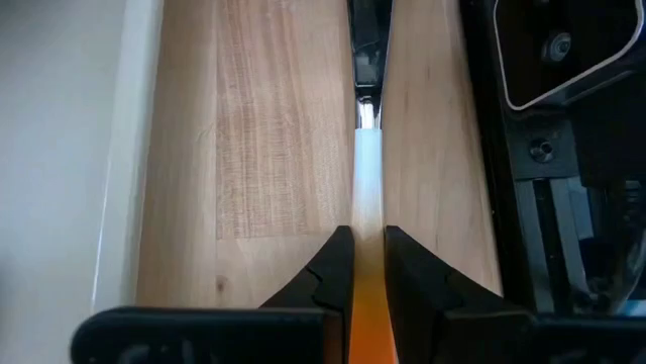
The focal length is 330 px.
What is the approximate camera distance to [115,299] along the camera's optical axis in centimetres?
8.9

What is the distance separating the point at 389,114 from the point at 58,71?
0.347 feet

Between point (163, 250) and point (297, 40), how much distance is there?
8.3 centimetres

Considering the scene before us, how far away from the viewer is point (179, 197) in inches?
4.13

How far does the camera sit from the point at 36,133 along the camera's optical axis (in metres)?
0.096

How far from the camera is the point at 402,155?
113 mm

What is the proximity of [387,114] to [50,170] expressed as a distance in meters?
0.107

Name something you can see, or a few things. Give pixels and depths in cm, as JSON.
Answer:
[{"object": "orange-handled utensil", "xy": [368, 304], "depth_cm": 9.8}]

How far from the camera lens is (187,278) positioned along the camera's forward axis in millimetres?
102

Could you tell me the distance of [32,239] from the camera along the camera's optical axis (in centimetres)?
9.2

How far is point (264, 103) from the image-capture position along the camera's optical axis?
0.364 feet

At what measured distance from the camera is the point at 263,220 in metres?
0.106

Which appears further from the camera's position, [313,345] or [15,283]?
[15,283]

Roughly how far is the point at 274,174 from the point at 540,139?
3.28 inches

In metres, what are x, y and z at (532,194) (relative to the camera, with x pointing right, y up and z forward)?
(0.063, -0.003, 0.098)

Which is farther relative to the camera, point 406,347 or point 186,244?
point 186,244

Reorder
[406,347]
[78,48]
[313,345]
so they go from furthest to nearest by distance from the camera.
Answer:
[78,48], [406,347], [313,345]

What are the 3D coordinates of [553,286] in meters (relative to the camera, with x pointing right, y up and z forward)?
(0.067, -0.030, 0.096)
